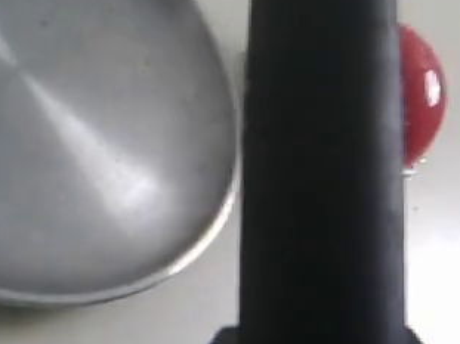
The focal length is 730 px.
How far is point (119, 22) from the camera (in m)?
0.341
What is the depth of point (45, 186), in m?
0.276
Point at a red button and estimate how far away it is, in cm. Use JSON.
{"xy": [423, 74], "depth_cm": 38.1}
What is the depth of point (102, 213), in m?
0.288
